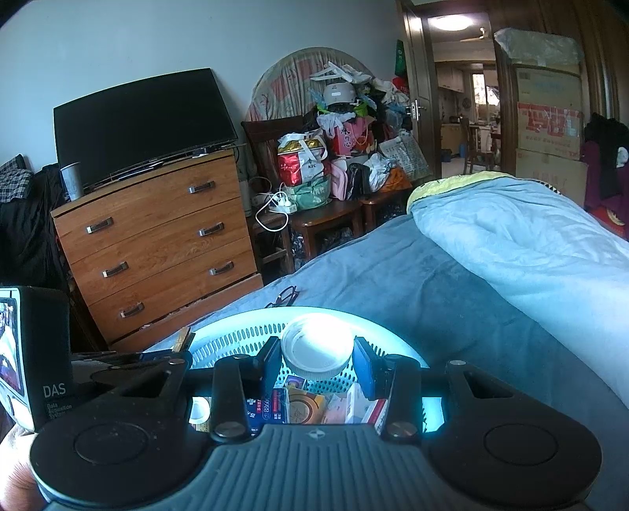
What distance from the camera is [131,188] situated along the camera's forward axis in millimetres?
933

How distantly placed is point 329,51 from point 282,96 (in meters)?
0.575

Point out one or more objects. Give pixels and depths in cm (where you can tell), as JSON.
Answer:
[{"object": "blue packet", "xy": [262, 409]}, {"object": "round tin", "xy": [303, 407], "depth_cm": 32.0}, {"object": "white round lidded container", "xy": [317, 348], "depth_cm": 12.9}]

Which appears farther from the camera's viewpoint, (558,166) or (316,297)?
(558,166)

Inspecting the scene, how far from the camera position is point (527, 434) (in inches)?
1.79

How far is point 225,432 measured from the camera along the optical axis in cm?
5.5

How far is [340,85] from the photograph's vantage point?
161.1 cm

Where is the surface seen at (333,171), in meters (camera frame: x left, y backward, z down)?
(-0.086, -1.667, -0.598)

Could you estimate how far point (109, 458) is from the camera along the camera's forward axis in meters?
0.038

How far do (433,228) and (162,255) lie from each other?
1.039 meters

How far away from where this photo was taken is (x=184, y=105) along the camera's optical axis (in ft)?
3.889

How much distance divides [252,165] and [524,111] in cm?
163.7

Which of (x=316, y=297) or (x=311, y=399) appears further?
(x=316, y=297)

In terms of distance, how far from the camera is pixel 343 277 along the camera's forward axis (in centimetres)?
74.5

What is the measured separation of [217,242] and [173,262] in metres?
0.225

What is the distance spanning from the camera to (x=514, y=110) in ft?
4.062

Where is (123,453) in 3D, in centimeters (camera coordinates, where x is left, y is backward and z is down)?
(3.9, -4.0, 3.6)

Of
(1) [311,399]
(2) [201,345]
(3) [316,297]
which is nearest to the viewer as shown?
(1) [311,399]
